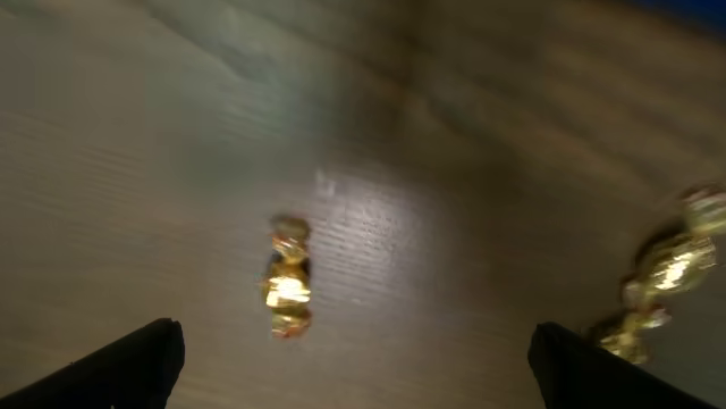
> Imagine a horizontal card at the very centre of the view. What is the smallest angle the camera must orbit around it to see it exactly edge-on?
71°
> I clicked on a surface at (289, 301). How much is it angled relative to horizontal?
15°
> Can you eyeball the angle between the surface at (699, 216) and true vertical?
80°
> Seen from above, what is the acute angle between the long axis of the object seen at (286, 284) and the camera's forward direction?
2°
